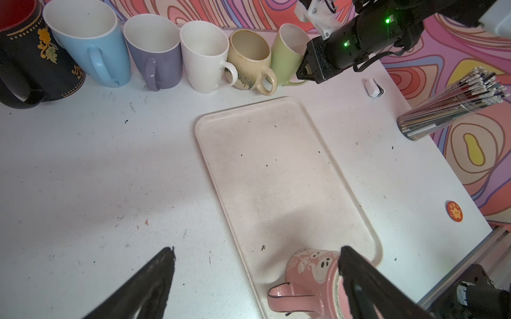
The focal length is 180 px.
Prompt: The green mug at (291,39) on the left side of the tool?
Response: no

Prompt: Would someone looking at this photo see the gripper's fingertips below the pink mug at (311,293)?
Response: no

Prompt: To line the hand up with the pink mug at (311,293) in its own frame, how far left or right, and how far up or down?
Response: 69 millimeters to the right and 152 millimeters down

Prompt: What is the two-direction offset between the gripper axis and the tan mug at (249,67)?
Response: 11 millimeters to the left and 78 millimeters up

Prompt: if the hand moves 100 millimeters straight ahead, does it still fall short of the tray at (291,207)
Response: yes

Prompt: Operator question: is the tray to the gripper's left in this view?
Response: no

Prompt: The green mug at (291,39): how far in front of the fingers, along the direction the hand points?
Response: approx. 421 millimeters

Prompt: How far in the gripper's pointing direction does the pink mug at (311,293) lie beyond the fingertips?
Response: approx. 64 millimeters

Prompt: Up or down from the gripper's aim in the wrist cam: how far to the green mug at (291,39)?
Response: 130 millimeters up

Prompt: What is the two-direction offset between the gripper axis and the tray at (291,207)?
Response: 70 millimeters to the right and 149 millimeters down

